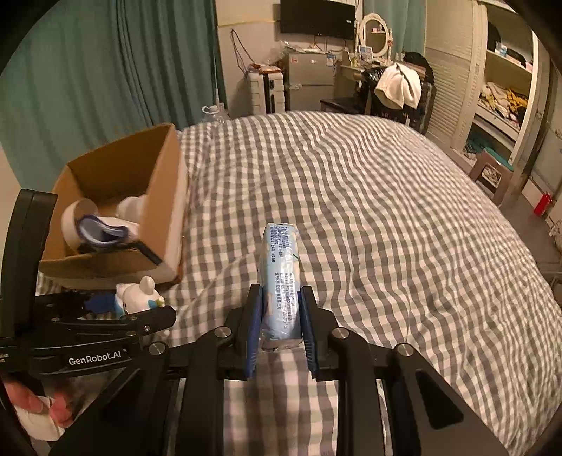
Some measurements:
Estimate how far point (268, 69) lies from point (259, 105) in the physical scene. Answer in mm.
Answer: That's roughly 335 mm.
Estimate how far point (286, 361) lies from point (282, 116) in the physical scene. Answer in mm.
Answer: That's roughly 462 mm.
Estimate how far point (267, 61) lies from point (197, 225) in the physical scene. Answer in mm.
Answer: That's roughly 2003 mm.
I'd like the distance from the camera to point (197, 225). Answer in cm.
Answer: Around 27.4 cm.
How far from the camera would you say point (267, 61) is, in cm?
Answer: Depth: 150.8 cm.
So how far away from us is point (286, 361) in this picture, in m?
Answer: Point (286, 361) sits about 0.143 m away.
